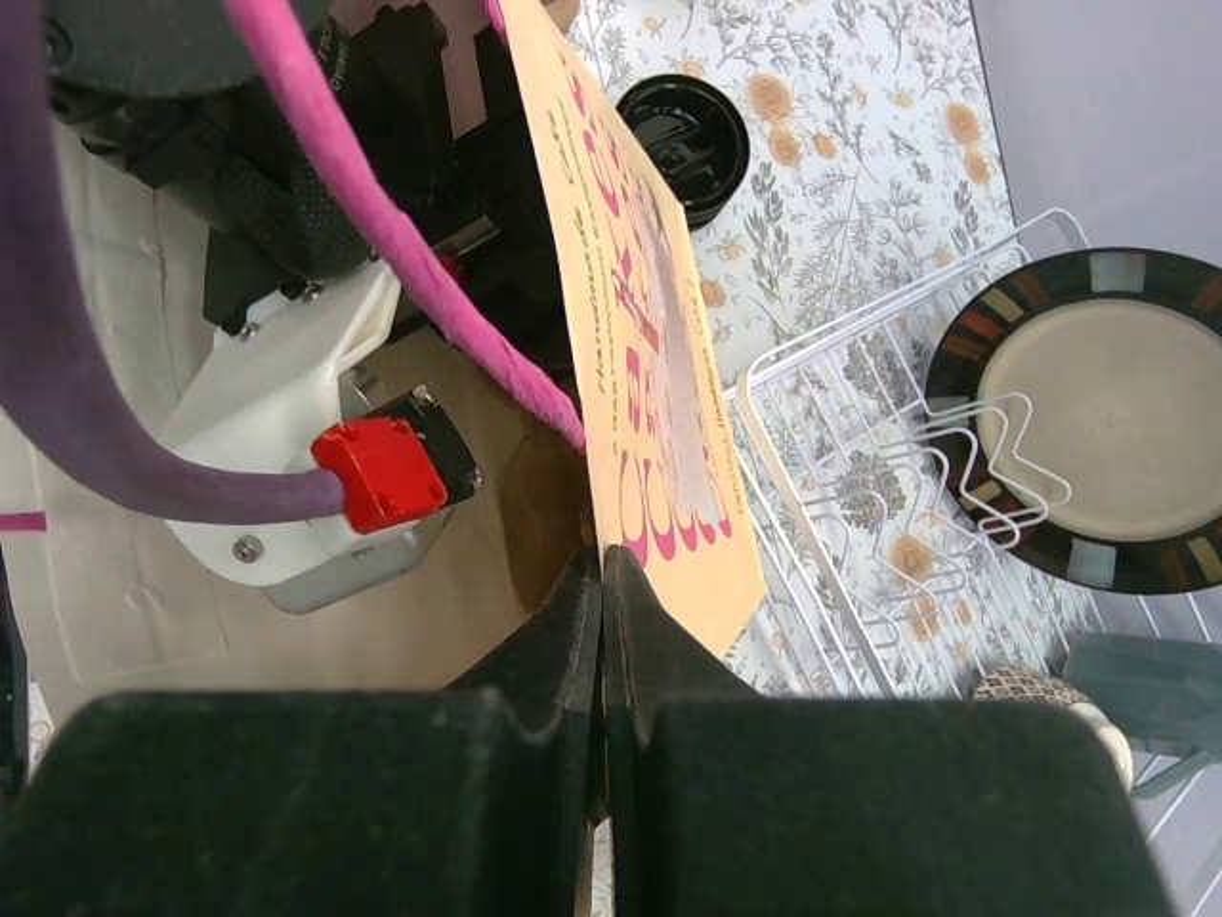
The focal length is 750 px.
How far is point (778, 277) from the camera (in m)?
0.534
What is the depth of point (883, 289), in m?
0.572
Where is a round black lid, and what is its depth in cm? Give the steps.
Location: (684, 123)
Endpoints: (657, 76), (731, 197)
Size in pixels = √((731 − 657)² + (197 − 76)²) = 142 px
Physical size ≈ 8.7 cm
Distance = focal length × physical size ÷ size in pixels = 750 × 8.7 ÷ 142 = 46.0 cm
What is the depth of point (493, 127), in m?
0.187
